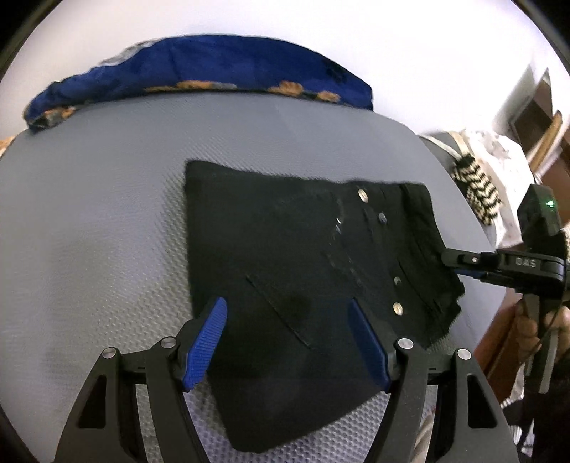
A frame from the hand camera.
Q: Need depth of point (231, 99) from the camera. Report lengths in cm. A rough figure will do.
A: about 32 centimeters
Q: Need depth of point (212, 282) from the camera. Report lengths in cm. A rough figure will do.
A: about 14 centimeters
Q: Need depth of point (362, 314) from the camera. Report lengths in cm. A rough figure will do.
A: about 9 centimeters
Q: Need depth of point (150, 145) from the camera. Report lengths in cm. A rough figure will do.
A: about 22 centimeters
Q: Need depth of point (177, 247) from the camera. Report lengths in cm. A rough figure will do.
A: about 17 centimeters
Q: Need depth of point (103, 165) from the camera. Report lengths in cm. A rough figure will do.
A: about 18 centimeters
